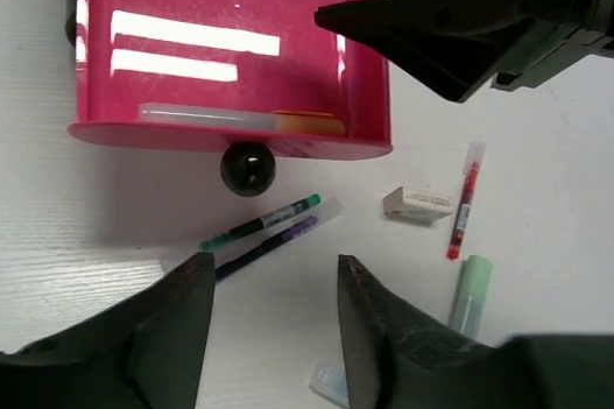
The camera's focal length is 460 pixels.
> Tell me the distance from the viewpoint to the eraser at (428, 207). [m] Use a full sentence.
The eraser at (428, 207) has a depth from the camera of 0.404 m.
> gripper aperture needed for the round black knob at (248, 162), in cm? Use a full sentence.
The true width of the round black knob at (248, 162) is 2.9 cm.
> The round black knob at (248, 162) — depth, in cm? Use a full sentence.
In camera coordinates, the round black knob at (248, 162) has a depth of 24.0 cm.
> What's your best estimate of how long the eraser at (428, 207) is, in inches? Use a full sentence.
In the real world, the longest dimension of the eraser at (428, 207) is about 2.5 in.
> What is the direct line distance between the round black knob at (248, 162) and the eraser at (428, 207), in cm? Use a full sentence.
The eraser at (428, 207) lies at a distance from the round black knob at (248, 162) of about 21.9 cm.
